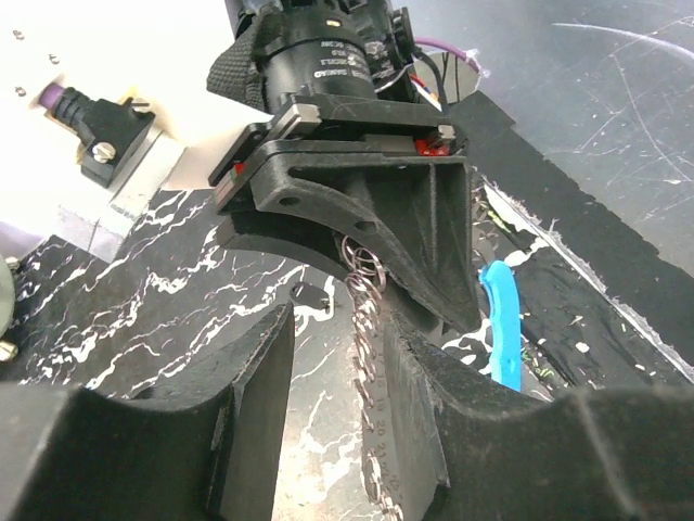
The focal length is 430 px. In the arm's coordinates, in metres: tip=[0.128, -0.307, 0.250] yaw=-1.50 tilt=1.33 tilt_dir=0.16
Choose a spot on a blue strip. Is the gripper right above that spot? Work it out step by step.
Blue strip: at (497, 279)
Going straight down, the gripper lands at: (366, 343)
Error right in the image ≈ 0.057 m
Error up in the image ≈ 0.049 m
Image right, in the arm's axes = (cos(yaw), sin(yaw)) = (cos(-1.50), sin(-1.50)) = (0.071, -0.997)
Image up, in the arm's axes = (-sin(yaw), cos(yaw)) = (0.997, 0.071)
Move = error right × image right + error up × image up = 0.057 × (0.071, -0.997) + 0.049 × (0.997, 0.071) = (0.053, -0.053) m
Target = tip + move = (0.128, -0.307) + (0.053, -0.053) = (0.181, -0.360) m
Length of the move = √(0.053² + (-0.053)²) = 0.075 m
Lined up (within 0.02 m)? 0.075 ≥ 0.02, so no
